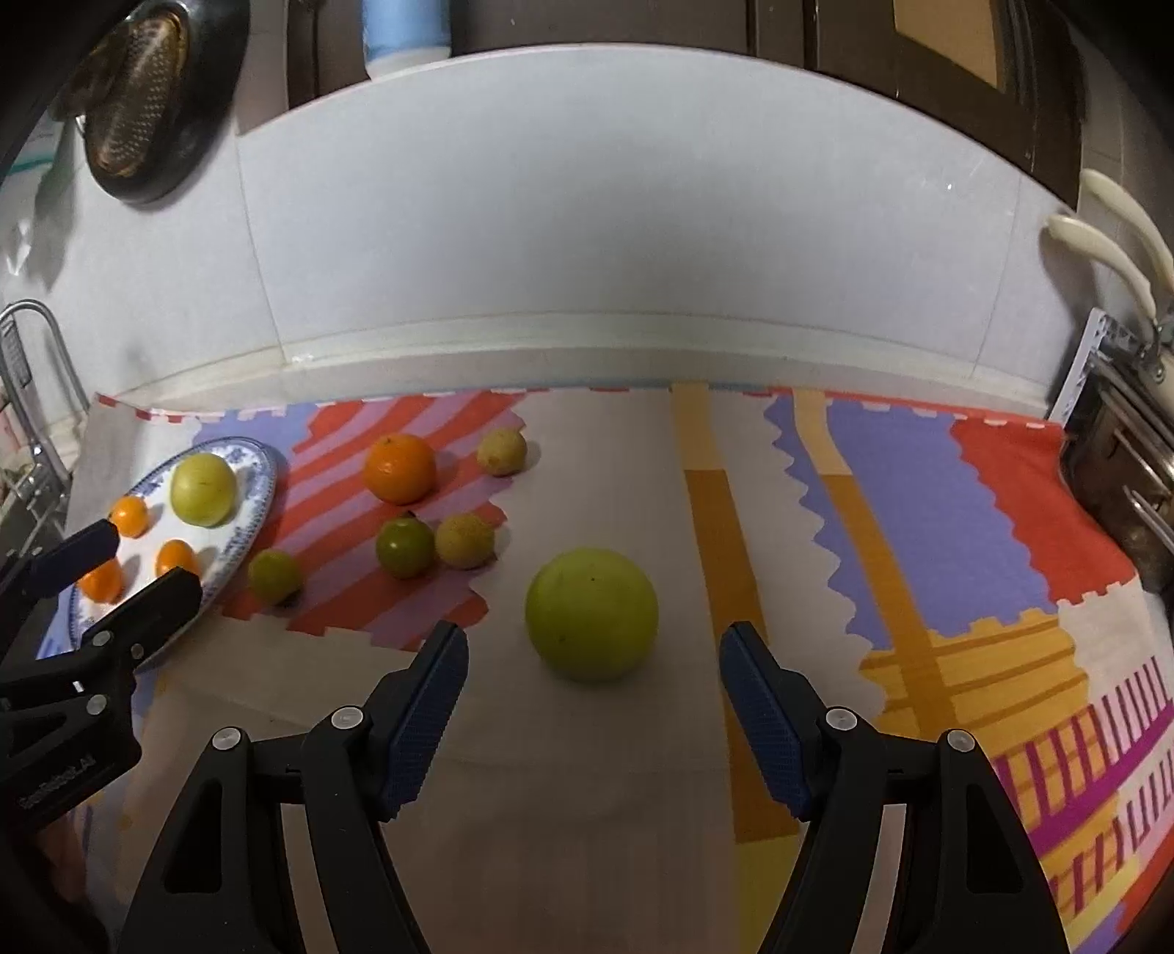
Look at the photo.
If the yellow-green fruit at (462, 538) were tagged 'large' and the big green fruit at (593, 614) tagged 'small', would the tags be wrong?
yes

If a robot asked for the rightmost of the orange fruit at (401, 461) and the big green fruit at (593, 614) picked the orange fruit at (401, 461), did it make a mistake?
yes

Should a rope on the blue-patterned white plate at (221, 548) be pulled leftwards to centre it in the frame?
no

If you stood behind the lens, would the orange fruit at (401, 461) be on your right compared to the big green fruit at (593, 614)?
no

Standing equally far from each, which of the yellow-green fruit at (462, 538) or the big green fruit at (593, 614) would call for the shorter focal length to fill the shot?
the big green fruit

